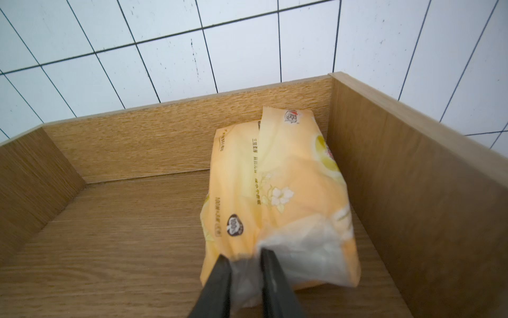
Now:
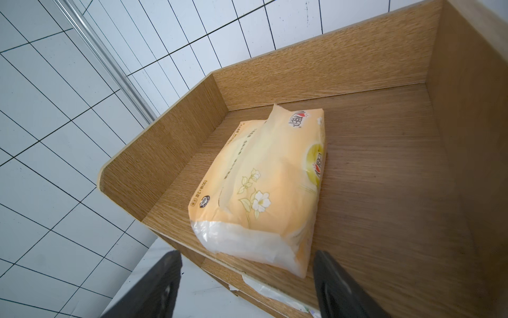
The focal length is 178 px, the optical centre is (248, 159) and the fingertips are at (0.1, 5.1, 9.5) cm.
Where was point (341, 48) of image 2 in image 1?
[240, 113]
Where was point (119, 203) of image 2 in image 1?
out of view
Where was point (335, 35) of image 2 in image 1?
[232, 97]
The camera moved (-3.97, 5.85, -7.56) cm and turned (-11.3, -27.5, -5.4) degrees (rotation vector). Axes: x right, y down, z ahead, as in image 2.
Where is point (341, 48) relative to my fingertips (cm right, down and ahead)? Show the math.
Match in image 1: (240, 113)
Lens distortion: small, but non-square pixels can throw off triangulation
Depth by eye ≈ 22.4 cm
Right of the camera ≈ 11.7 cm
Down from the camera ≈ -13.0 cm
Offset = (right, down, depth) − fingertips = (11.7, -13.0, 22.4) − (0.1, 5.1, 9.5) = (11.6, -18.1, 12.9) cm
Would the fingertips close on that exact spot? no
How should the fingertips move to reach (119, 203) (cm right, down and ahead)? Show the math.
Match in image 1: out of view, so can't triangulate
Depth by eye ≈ 22.0 cm
Right of the camera ≈ -16.0 cm
Down from the camera ≈ 5.1 cm
Offset = (right, down, depth) − fingertips = (-16.0, 5.1, 22.0) − (0.1, 5.1, 9.5) = (-16.1, 0.0, 12.5) cm
Would the fingertips close on that exact spot? no
